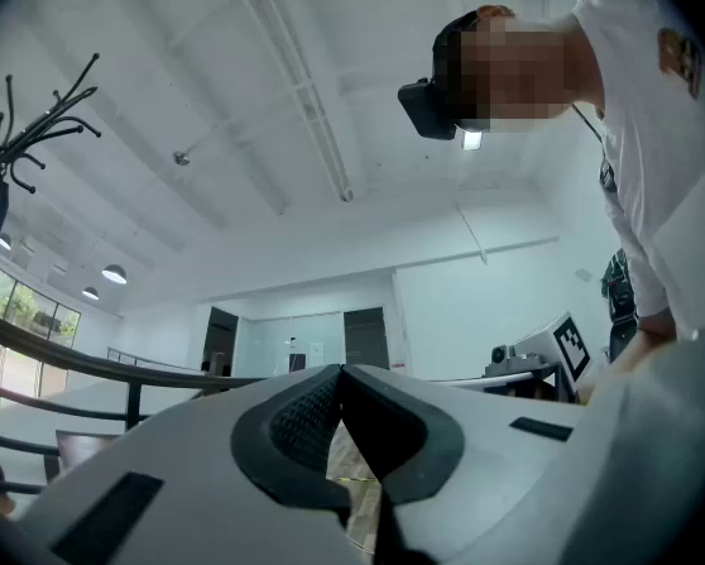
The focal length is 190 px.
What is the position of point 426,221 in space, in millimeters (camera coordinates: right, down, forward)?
(1246, -1008, 3028)

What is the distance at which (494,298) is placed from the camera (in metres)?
2.38

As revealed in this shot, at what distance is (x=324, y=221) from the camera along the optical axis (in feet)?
11.53

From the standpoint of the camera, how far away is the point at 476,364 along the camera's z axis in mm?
2150

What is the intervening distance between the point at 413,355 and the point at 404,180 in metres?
3.08

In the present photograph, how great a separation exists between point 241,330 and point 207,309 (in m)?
1.36

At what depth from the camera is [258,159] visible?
2.77 meters

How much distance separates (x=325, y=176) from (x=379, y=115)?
1441mm

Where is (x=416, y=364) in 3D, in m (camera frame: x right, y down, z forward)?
(0.817, 1.048, 2.301)

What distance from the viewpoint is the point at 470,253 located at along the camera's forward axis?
8.667 ft

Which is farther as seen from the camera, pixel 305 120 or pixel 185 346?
pixel 185 346

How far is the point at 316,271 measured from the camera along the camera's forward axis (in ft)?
10.13

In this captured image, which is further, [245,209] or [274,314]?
[274,314]

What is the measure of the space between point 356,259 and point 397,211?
1.19 meters

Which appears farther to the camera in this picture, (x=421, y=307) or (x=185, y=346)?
(x=185, y=346)

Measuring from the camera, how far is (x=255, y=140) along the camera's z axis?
2.46m

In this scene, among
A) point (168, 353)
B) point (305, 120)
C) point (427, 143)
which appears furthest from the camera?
point (168, 353)

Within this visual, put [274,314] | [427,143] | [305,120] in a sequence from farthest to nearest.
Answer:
1. [274,314]
2. [427,143]
3. [305,120]

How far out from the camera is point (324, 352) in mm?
5011

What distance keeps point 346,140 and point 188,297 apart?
4664 mm

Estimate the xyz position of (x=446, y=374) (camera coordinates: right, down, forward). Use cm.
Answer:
(119.2, 116.6, 218.4)

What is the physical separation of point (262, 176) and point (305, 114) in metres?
1.55

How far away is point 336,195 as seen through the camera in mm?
3510
